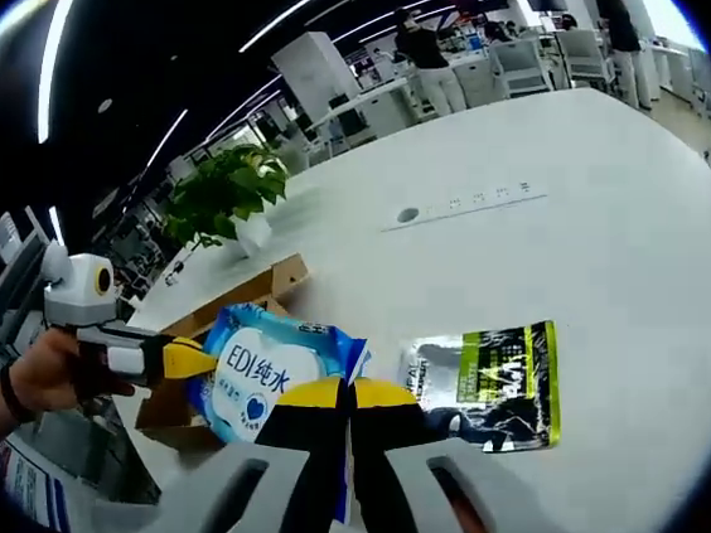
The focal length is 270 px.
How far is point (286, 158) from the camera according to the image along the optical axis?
4.77 m

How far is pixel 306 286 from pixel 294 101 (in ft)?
19.24

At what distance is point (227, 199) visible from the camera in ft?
1.89

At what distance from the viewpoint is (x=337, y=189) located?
0.72 meters

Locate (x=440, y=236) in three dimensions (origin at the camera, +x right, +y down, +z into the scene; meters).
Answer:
(0.126, -0.044, 0.377)

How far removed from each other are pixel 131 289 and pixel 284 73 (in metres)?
5.36

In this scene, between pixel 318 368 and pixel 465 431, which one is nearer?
pixel 318 368

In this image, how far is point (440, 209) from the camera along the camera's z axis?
0.42 meters

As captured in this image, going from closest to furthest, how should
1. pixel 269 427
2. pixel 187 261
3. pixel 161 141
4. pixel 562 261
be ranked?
pixel 269 427 < pixel 562 261 < pixel 187 261 < pixel 161 141

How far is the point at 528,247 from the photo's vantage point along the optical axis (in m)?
0.28

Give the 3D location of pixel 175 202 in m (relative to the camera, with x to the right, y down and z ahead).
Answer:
(-0.420, -0.150, 0.508)

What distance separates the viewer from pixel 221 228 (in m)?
0.54

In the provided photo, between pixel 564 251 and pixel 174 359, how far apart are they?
40.8cm

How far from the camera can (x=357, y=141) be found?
4063mm

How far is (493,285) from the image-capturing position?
0.27m

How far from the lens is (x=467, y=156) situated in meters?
0.51

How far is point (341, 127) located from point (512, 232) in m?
4.63

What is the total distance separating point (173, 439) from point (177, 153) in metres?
6.77

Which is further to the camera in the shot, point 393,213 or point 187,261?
point 187,261

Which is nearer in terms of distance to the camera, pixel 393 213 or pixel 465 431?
pixel 465 431

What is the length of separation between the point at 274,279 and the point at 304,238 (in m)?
0.29

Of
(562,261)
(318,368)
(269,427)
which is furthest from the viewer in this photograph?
(562,261)

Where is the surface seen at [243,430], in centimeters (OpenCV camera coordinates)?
(-7.3, 11.0, 14.1)
